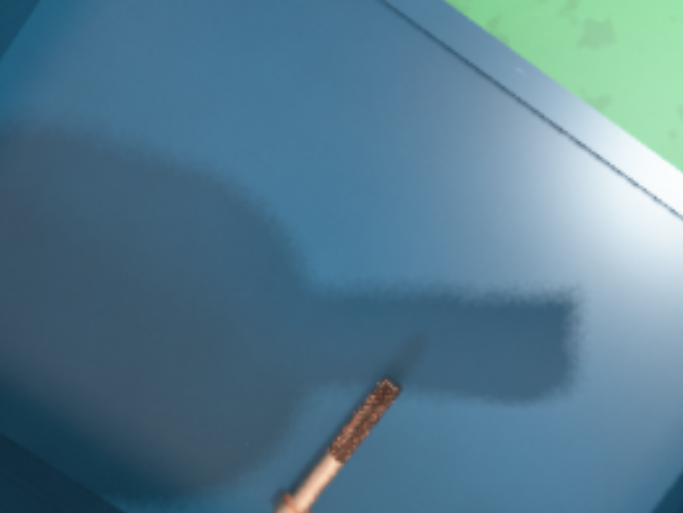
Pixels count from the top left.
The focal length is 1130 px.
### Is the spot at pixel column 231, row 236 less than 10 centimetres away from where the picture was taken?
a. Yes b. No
b

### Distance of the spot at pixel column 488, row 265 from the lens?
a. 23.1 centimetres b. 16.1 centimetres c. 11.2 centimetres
a

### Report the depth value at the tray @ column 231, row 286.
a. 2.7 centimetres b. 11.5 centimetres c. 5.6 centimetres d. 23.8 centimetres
d

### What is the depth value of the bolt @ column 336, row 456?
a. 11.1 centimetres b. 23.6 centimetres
b

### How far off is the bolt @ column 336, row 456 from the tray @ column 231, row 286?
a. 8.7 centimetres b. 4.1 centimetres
b

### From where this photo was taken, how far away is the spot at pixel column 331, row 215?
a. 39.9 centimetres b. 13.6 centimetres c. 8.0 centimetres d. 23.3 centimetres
d

